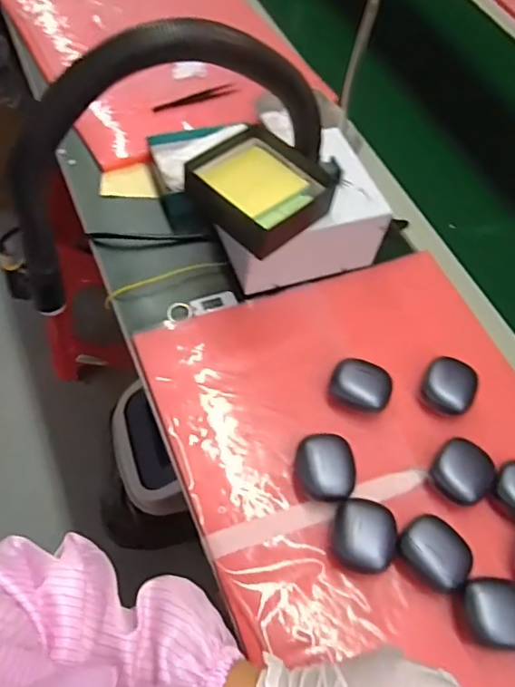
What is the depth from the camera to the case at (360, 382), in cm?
51.4
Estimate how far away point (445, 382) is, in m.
0.509
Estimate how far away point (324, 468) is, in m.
0.457
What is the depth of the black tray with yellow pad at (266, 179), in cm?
51.1
